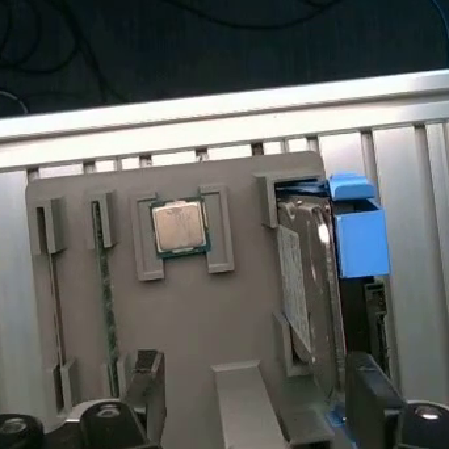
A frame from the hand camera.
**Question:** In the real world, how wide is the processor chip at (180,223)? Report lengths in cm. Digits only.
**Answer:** 3.4

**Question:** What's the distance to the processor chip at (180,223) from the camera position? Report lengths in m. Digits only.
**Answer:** 0.348

